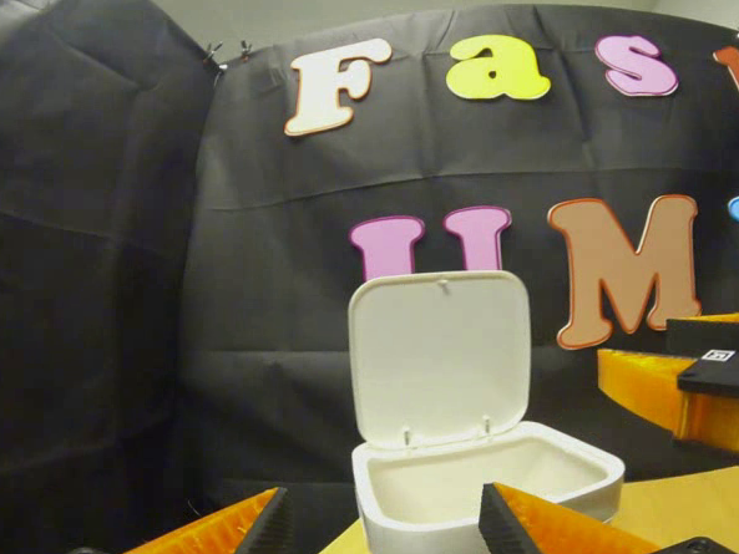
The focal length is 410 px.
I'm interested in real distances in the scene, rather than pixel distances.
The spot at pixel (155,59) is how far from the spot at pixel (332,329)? 811 mm.
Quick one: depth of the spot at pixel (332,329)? 793 mm.
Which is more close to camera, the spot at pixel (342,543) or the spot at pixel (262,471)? The spot at pixel (342,543).
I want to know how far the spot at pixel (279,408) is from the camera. 803 mm.
